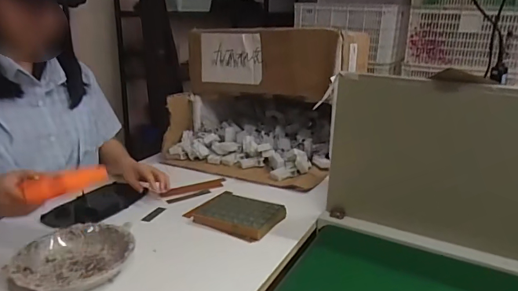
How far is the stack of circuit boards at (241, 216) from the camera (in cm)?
87.5
